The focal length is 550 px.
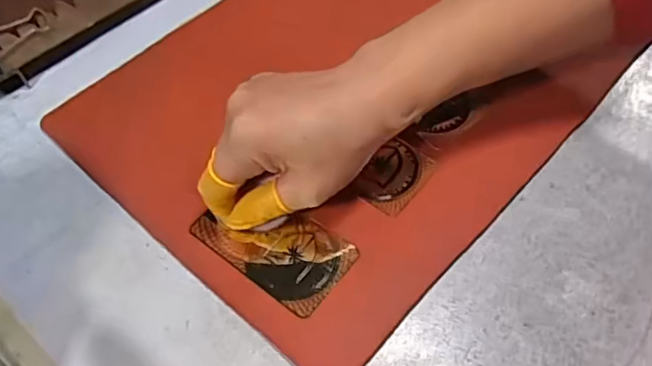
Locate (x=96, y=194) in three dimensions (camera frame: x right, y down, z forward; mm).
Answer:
(-138, 7, 334)

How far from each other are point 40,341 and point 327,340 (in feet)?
0.481

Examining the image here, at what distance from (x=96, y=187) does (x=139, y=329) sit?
101 mm

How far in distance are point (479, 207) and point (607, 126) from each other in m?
0.107

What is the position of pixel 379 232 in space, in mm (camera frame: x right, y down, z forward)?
(29, 27, 303)

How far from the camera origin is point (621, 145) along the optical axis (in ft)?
1.123

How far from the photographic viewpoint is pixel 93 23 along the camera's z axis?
0.398m

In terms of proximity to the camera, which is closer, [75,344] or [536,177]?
[75,344]

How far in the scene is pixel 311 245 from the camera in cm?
30.3

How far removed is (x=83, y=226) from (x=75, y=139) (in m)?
0.067

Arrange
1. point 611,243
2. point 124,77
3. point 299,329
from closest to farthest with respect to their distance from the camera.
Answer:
point 299,329, point 611,243, point 124,77

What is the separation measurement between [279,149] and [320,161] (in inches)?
0.83

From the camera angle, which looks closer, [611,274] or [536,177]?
[611,274]

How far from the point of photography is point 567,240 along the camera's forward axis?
307 mm

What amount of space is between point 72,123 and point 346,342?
0.232m

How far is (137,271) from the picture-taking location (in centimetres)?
30.5

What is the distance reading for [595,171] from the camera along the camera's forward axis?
332mm

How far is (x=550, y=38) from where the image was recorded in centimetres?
28.0

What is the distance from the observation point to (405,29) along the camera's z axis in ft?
0.970

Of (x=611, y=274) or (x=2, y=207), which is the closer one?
(x=611, y=274)

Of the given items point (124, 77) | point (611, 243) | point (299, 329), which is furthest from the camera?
point (124, 77)

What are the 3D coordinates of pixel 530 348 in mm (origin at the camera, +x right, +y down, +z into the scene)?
(101, 82, 274)

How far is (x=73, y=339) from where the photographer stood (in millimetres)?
283
